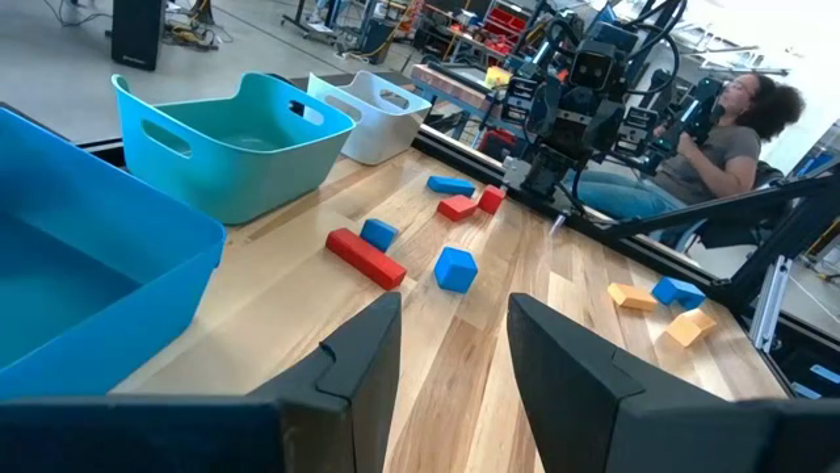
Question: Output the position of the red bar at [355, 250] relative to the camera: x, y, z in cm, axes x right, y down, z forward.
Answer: (-6.0, 0.9, 37.7)

